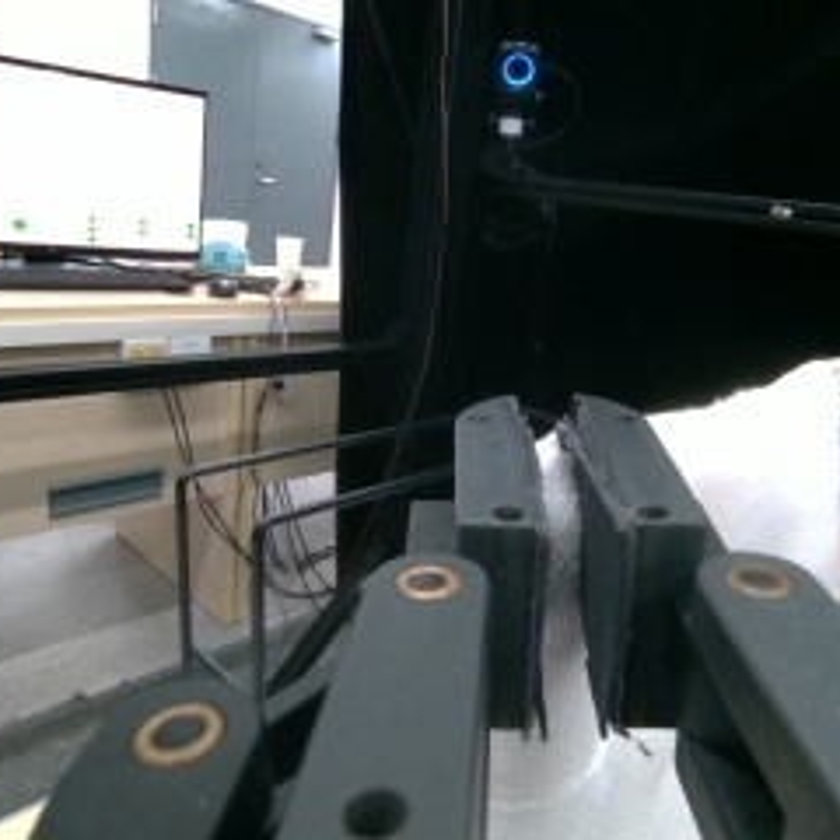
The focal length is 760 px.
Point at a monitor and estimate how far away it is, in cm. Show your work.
Location: (29, 159)
Edges: (10, 252), (28, 60)
Size in the image = √((28 − 10)² + (252 − 60)²) = 193 px
True size ≈ 36.2 cm
Distance = focal length × true size / size in the image = 760 × 36.2 / 193 = 142.5 cm
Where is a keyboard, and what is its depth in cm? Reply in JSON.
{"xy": [36, 278], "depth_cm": 140.3}
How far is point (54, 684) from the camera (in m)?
1.469
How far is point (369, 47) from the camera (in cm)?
121.7
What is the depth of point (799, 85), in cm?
106.1
